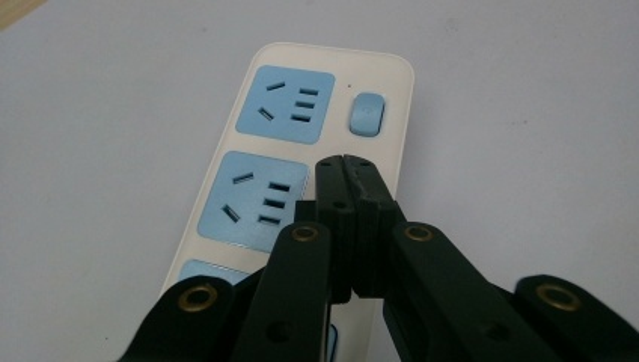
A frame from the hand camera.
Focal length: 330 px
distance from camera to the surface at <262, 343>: 5 centimeters
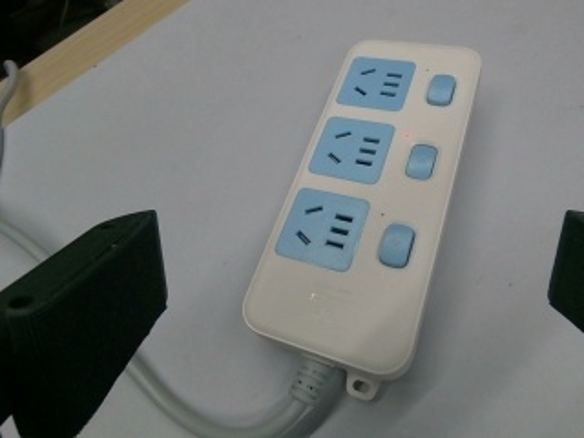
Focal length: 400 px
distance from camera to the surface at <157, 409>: 19 centimeters
